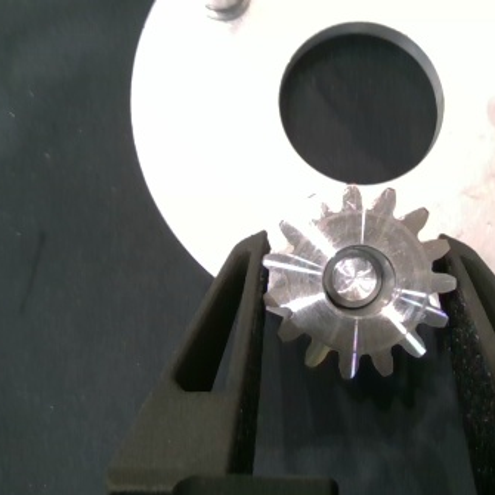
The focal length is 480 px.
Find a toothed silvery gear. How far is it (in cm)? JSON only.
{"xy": [355, 282], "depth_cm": 10.5}
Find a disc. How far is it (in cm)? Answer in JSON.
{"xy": [226, 172], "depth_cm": 13.8}
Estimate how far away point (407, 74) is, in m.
0.148
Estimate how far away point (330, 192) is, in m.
0.138
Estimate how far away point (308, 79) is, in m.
0.146
